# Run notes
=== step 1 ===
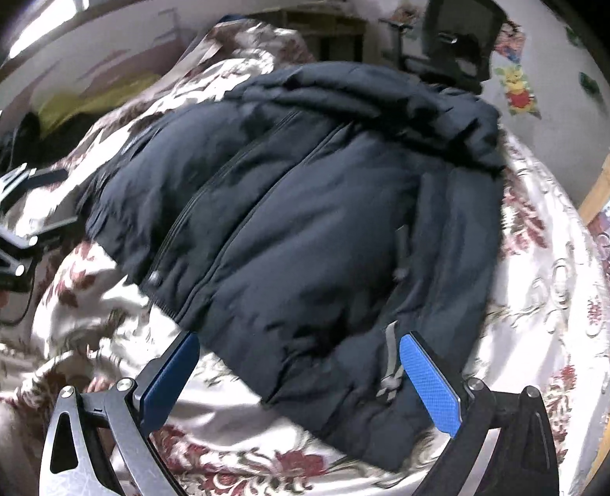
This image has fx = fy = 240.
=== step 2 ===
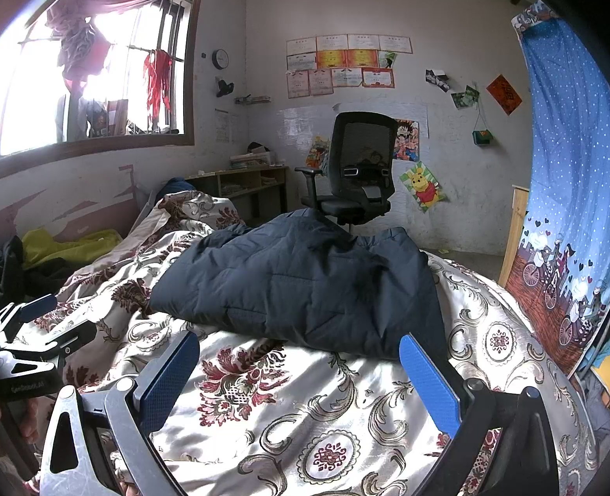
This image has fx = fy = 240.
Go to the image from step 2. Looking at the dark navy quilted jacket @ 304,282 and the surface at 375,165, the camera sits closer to the dark navy quilted jacket @ 304,282.
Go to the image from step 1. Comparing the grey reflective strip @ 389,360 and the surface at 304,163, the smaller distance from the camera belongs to the grey reflective strip @ 389,360.
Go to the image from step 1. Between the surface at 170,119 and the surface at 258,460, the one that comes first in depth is the surface at 258,460.
